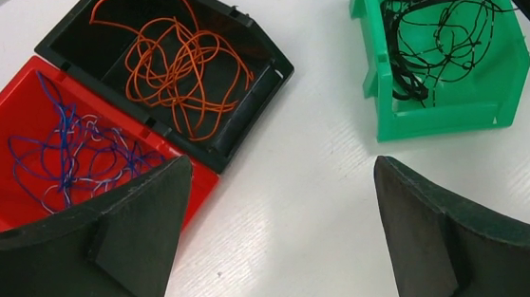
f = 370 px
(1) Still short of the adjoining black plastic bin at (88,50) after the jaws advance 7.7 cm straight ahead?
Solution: Yes.
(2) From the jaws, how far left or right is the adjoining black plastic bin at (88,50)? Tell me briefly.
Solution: Close to 18.4 cm to the left.
